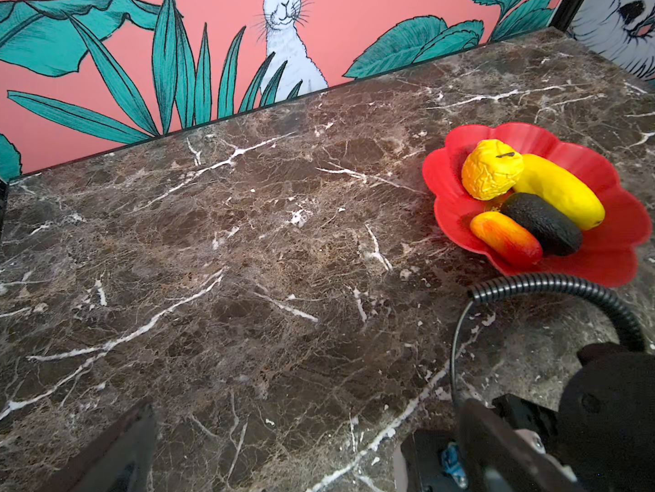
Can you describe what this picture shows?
A red scalloped bowl holding what look like toy fruits sits on a brown marble-patterned surface with white veins, with black robot parts in the foreground and a pink wall with teal leaves and white animals behind.

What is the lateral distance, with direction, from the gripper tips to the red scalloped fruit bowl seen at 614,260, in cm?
right: 34.0

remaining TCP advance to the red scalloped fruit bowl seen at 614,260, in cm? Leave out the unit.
22.5

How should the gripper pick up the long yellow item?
Grip it gently across its narrow middle and lift it straight up so the items beside it aren't knocked.

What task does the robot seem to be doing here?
It seems to be getting ready to pick up items from a bowl or add something to it, though nothing is being held yet.

